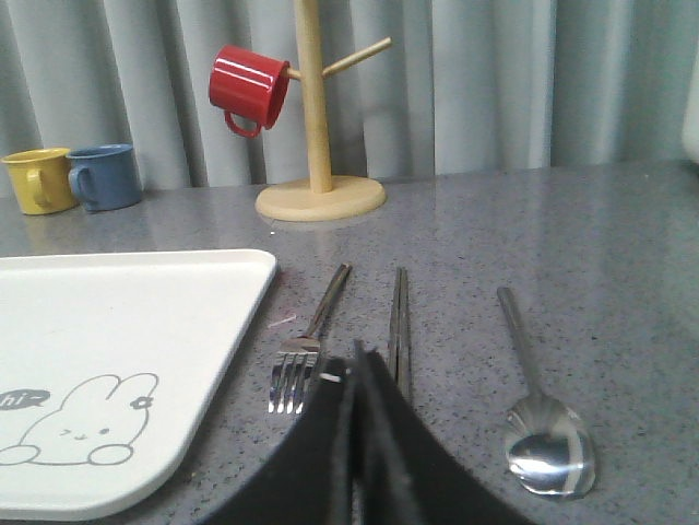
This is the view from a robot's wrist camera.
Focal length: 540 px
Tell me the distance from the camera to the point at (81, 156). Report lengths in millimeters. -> Approx. 621 mm
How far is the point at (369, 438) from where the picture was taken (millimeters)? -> Approx. 82 mm
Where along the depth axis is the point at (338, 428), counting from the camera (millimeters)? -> Approx. 84 mm
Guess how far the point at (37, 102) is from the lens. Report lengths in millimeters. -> Approx. 693 mm
